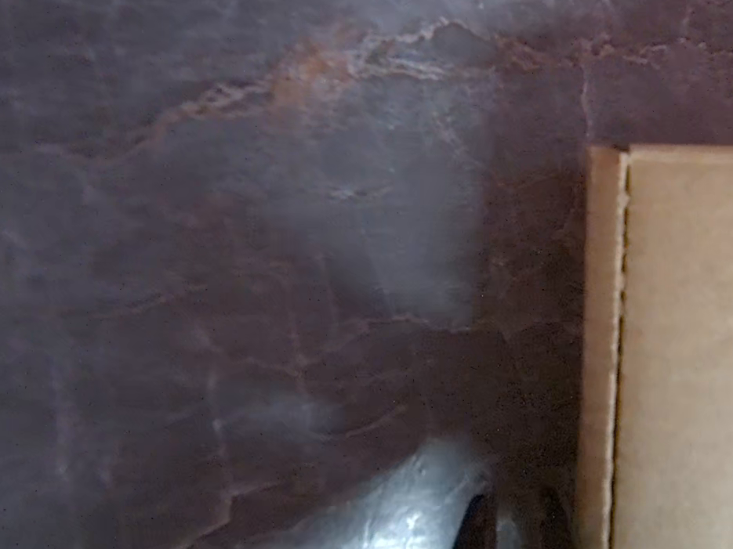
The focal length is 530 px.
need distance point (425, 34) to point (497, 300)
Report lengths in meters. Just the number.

0.055

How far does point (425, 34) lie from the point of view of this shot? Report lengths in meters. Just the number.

0.107

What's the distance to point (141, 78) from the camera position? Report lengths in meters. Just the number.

0.099

